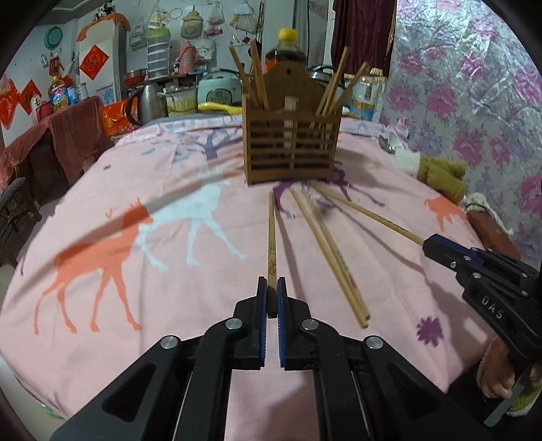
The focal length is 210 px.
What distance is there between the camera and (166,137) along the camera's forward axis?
1.620ft

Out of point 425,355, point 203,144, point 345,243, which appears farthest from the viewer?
point 203,144

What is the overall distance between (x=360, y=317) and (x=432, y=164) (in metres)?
0.399

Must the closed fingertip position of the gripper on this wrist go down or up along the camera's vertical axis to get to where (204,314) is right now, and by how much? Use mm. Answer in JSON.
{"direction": "down", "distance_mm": 37}

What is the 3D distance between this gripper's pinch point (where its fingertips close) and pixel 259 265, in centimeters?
8.0

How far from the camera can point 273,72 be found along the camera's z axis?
26.0 centimetres

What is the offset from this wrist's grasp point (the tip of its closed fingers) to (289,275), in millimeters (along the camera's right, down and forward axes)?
(17, 9, 70)

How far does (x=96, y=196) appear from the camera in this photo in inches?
11.05

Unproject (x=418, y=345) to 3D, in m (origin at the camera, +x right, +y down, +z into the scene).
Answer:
(0.137, 0.107, 0.137)

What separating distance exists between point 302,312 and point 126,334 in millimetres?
160

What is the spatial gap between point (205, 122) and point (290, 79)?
365 millimetres

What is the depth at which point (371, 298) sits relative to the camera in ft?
0.600

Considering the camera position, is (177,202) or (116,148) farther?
(116,148)

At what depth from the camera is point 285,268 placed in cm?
20.8

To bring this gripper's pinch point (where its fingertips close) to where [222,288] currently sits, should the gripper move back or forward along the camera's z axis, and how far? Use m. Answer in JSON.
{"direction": "forward", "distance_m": 0.055}

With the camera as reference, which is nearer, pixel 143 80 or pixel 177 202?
pixel 177 202

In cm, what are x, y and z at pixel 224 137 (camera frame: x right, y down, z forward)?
(-11.9, -23.7, 47.9)

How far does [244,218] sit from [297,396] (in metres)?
0.205

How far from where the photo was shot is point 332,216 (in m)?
0.274

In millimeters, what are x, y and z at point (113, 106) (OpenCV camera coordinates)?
(-1505, -1178, 1271)

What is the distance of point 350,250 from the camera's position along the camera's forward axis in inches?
9.04

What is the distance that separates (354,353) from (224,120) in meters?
0.665

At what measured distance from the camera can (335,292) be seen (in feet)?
0.620

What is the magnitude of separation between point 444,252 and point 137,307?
0.280 metres

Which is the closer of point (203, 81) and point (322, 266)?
point (322, 266)

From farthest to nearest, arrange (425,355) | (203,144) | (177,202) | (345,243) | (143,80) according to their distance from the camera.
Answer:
1. (143,80)
2. (203,144)
3. (177,202)
4. (345,243)
5. (425,355)

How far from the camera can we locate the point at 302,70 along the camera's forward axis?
0.265m
